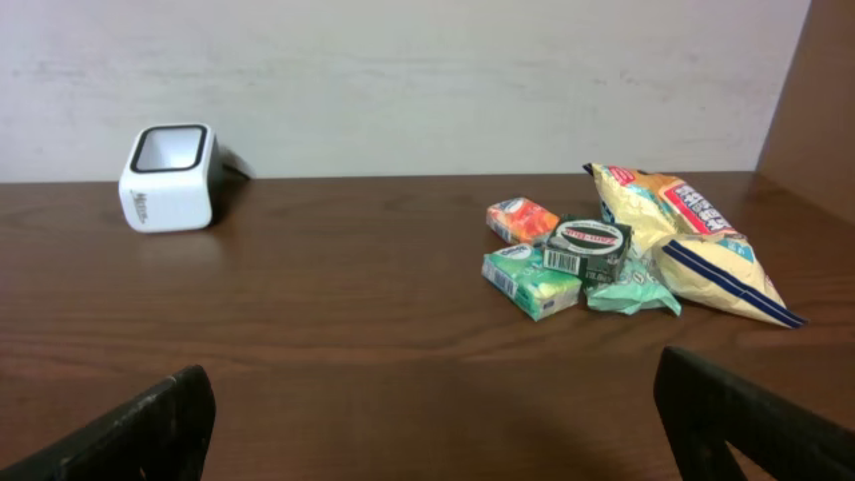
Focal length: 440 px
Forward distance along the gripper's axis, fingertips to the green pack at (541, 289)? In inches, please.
Around 9 in
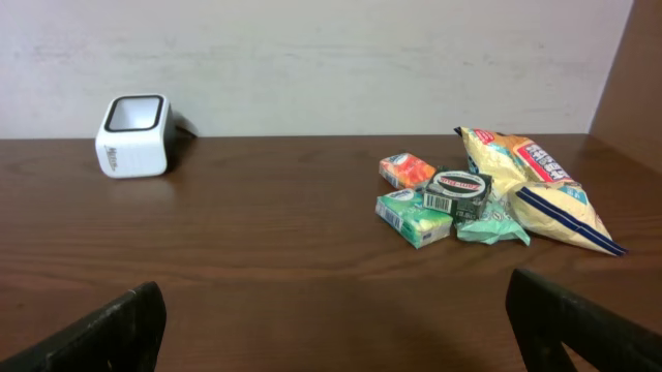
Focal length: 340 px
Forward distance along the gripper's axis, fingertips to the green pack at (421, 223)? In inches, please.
Around 9 in
